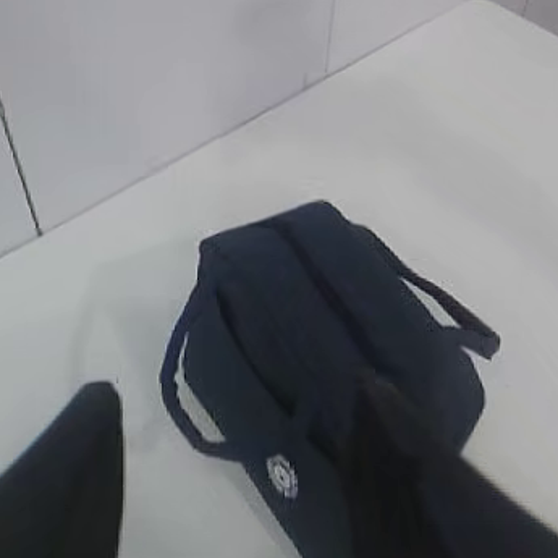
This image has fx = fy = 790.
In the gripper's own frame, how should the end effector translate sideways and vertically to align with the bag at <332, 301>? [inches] right 2.7 in, down 6.3 in
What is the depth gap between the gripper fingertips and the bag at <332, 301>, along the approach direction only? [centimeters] around 37.5 cm
